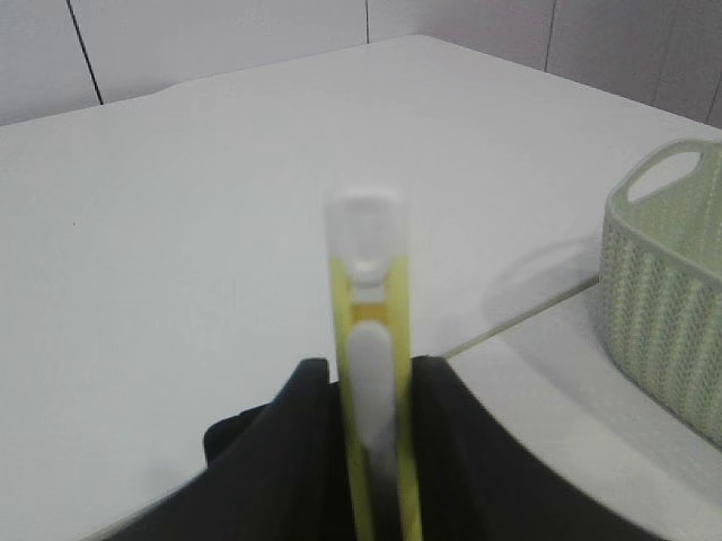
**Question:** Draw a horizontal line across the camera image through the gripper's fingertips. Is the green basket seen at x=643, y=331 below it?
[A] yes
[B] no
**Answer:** B

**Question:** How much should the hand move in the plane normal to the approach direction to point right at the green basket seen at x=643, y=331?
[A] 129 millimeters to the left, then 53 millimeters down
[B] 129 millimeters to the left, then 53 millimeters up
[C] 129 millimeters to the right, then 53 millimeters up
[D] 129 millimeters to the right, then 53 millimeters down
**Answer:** D

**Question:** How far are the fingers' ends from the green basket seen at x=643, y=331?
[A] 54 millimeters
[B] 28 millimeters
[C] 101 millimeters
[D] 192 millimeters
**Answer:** D

